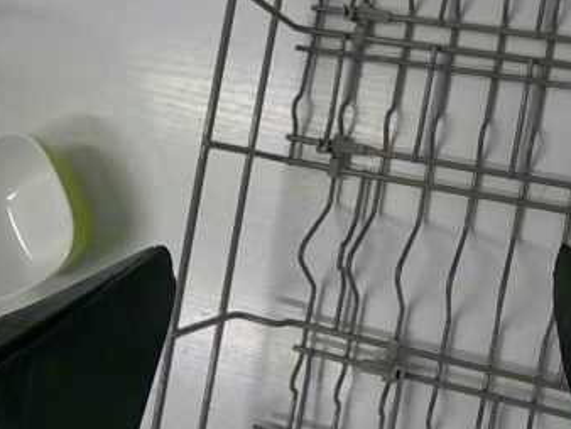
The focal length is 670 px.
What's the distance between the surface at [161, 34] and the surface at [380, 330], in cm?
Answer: Roughly 24.9 cm.
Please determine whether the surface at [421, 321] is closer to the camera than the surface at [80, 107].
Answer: Yes.
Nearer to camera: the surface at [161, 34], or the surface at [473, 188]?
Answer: The surface at [473, 188].
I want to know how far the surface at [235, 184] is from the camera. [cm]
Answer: Roughly 45.1 cm.
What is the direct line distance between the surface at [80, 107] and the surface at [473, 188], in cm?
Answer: Roughly 28.4 cm.
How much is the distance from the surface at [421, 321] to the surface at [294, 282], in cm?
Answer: Roughly 8.6 cm.
